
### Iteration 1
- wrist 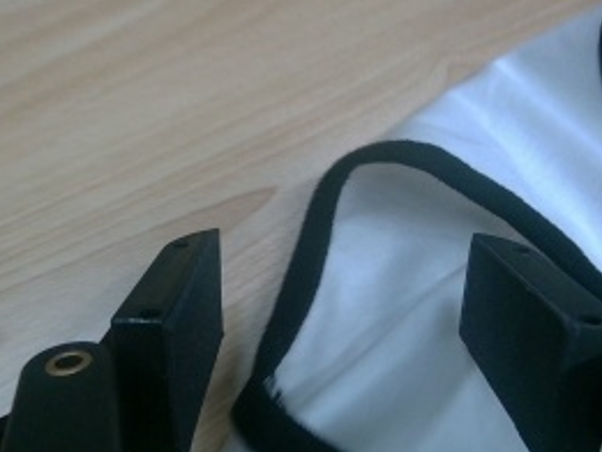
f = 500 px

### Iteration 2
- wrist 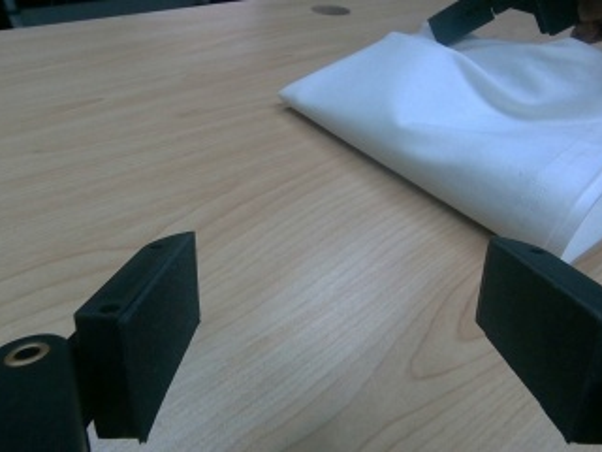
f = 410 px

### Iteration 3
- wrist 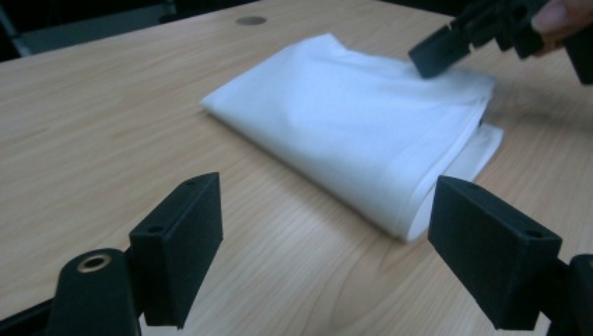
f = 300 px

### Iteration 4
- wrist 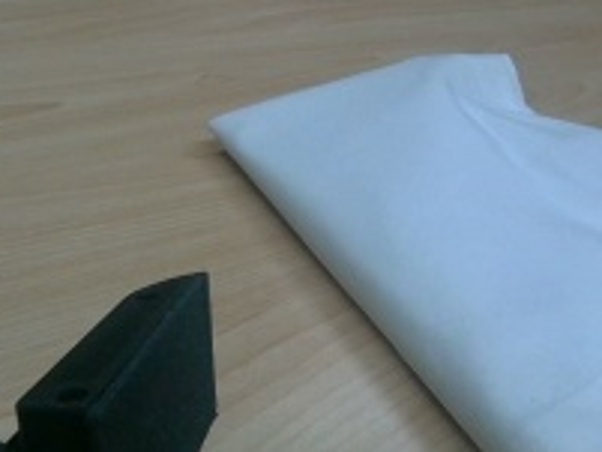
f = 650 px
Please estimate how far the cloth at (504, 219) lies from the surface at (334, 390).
Between the cloth at (504, 219) and the surface at (334, 390), the distance is 87 mm.

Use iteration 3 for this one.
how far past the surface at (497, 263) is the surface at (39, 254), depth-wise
The range offset of the surface at (39, 254) beyond the surface at (497, 263) is 97 mm.

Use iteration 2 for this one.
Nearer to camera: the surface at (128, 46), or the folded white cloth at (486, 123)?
From the camera's viewpoint, the closer of the surface at (128, 46) and the folded white cloth at (486, 123) is the folded white cloth at (486, 123).

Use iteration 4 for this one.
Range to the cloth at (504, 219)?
The camera sees the cloth at (504, 219) at a depth of 225 mm.

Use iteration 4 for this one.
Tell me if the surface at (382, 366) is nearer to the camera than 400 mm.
Yes

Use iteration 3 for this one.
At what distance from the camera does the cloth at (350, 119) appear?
Measured from the camera, the cloth at (350, 119) is 223 mm away.

